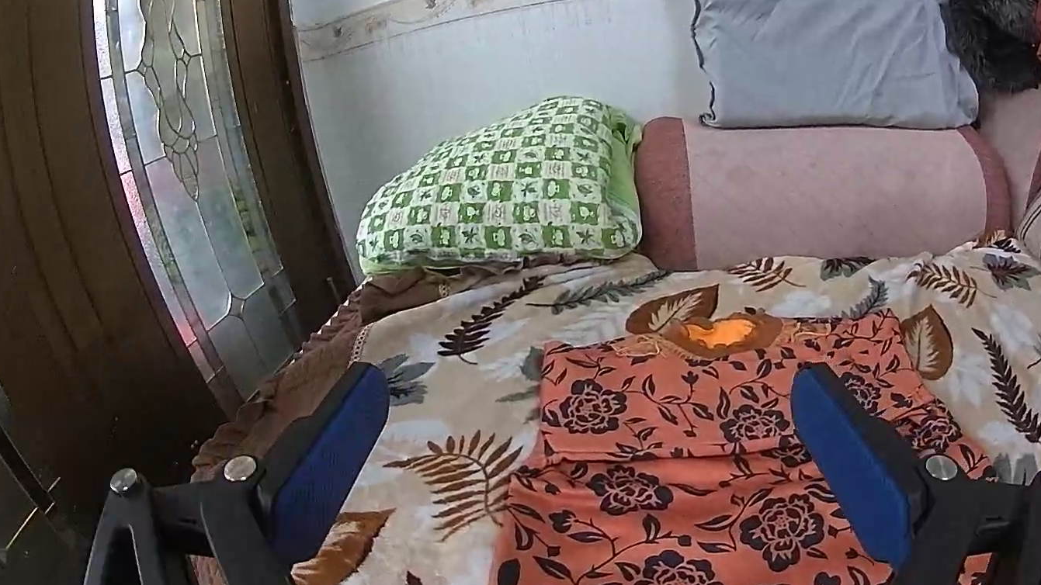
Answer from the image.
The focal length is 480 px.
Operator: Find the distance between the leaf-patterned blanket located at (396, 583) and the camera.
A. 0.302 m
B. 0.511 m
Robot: A
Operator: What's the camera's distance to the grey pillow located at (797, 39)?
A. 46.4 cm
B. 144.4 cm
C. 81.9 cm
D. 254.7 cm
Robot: C
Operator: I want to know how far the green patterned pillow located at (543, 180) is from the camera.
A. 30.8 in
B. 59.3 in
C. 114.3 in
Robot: A
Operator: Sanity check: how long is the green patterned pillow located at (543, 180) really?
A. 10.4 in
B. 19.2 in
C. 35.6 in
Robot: B
